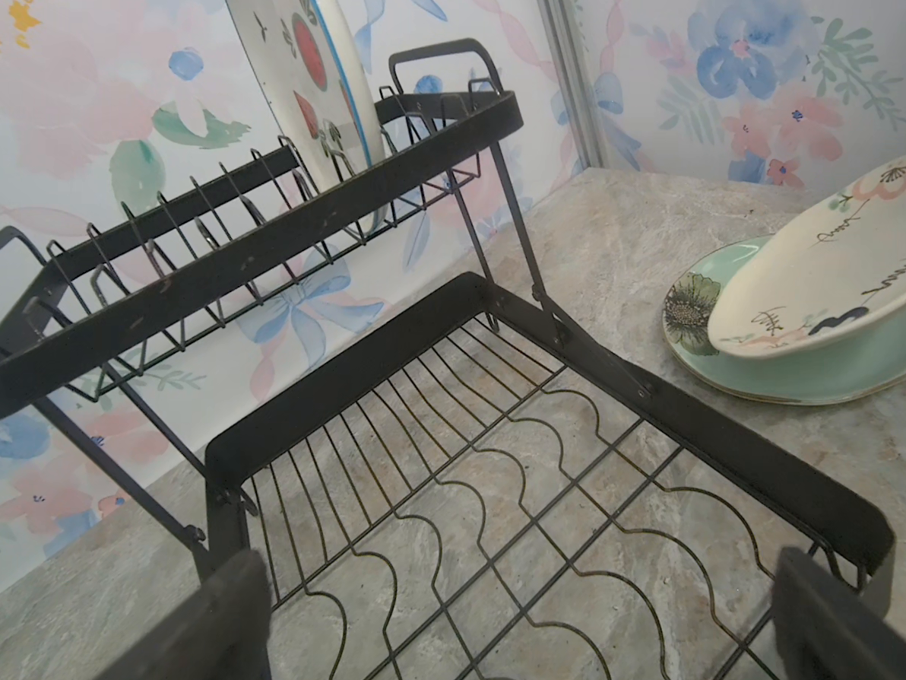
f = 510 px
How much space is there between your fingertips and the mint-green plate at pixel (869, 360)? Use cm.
37.1 cm
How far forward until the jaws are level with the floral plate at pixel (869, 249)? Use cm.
25.4 cm
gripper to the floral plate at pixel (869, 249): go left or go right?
right
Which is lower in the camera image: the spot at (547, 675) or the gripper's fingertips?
the spot at (547, 675)
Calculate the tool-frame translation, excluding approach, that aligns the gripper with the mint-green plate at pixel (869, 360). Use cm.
25.5 cm to the right, 12.4 cm down
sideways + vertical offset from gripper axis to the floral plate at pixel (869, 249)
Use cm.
24.0 cm to the right, 4.8 cm down
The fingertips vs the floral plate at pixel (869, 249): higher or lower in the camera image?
lower
